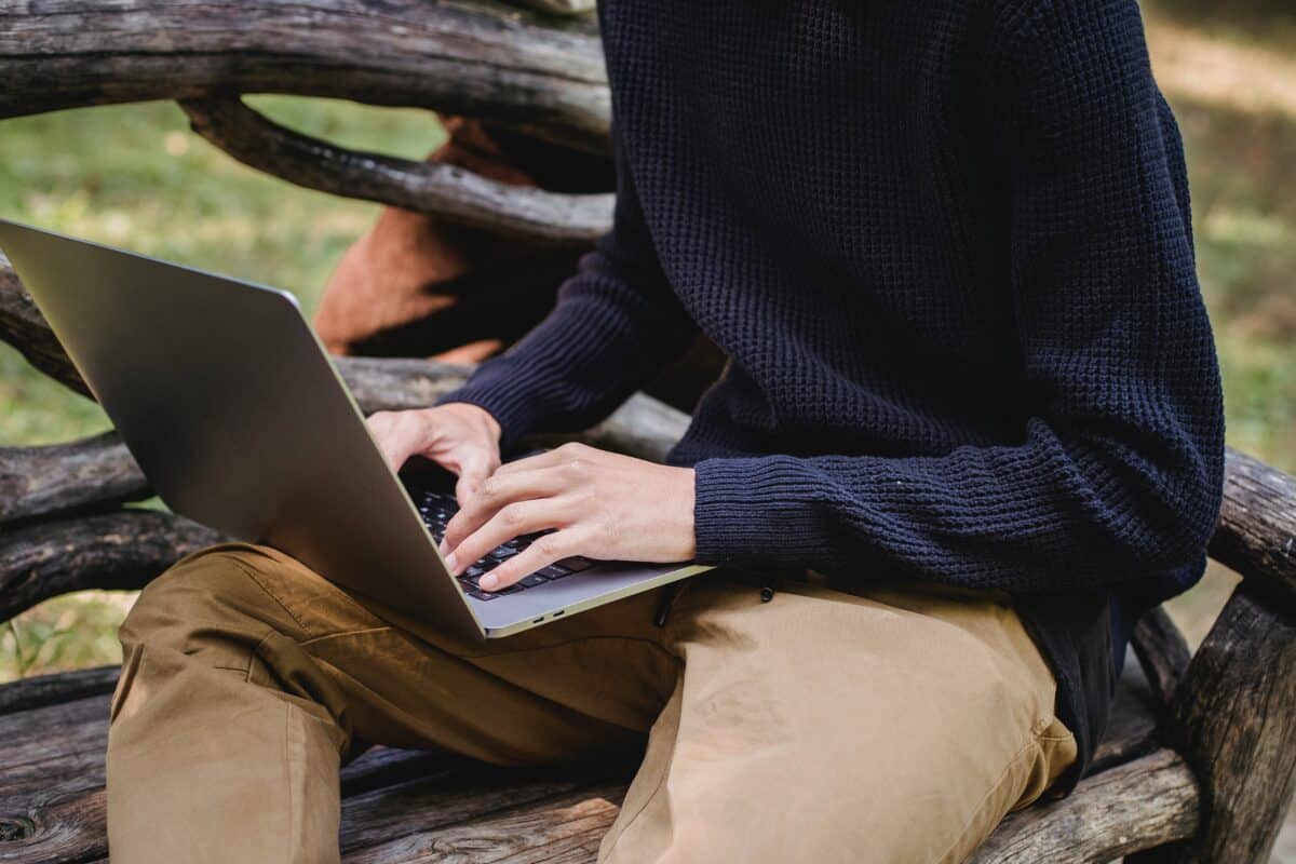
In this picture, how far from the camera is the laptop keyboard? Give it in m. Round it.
1.6 metres
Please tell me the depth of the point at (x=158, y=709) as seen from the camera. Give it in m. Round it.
1.5 metres
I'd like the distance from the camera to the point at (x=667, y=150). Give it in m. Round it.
1.8 metres
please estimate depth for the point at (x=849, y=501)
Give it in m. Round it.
1.5 metres
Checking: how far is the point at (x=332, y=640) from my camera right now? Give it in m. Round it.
1.6 metres
